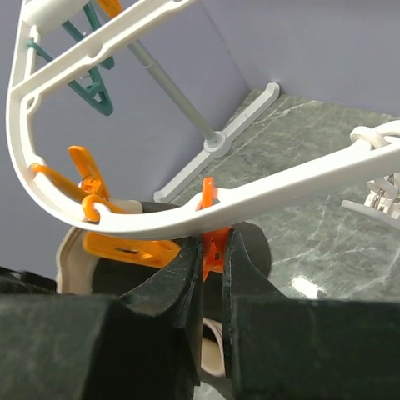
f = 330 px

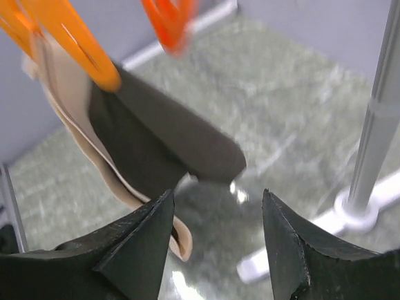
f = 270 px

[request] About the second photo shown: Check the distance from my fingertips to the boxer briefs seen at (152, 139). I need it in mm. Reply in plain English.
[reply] Approximately 141 mm.
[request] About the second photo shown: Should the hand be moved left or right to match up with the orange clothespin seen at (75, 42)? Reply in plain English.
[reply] Should be left.
